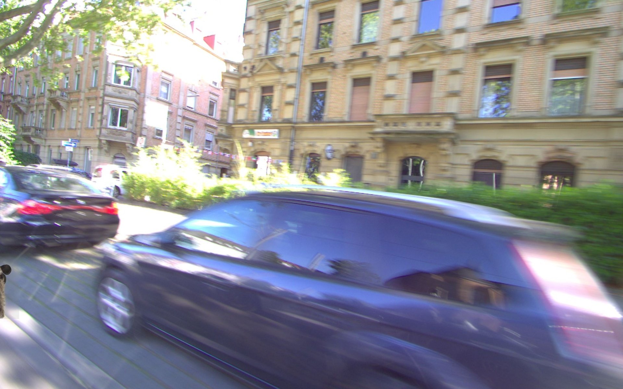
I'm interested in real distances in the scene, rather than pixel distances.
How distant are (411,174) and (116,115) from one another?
29.4 metres

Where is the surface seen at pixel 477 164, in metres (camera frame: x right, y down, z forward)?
(7.01, -1.60, 13.69)

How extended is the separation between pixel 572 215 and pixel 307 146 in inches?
504

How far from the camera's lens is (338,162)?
16661 mm

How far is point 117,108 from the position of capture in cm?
2761

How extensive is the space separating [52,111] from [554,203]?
1692 inches

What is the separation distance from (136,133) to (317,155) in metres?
20.3

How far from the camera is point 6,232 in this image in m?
4.82

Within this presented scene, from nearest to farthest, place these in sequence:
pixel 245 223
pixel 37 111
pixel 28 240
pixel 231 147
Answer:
pixel 245 223 → pixel 28 240 → pixel 231 147 → pixel 37 111

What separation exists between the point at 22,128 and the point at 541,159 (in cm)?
5033

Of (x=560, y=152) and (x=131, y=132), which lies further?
(x=131, y=132)

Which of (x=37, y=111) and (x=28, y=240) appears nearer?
(x=28, y=240)

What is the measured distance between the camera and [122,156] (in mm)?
29037

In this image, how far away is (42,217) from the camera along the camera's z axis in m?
4.93

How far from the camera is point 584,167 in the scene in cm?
1167

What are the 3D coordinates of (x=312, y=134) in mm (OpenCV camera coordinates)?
(-21, -3619, 17494)

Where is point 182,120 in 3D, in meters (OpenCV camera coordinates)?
(-13.38, -8.23, 32.97)

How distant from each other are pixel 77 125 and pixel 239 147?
21.5 m

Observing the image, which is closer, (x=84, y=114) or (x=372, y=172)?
(x=372, y=172)

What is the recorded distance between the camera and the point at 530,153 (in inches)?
491

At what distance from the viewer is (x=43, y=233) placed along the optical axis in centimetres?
488

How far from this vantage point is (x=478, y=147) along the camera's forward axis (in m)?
13.4

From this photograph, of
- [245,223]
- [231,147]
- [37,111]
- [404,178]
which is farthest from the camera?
[37,111]
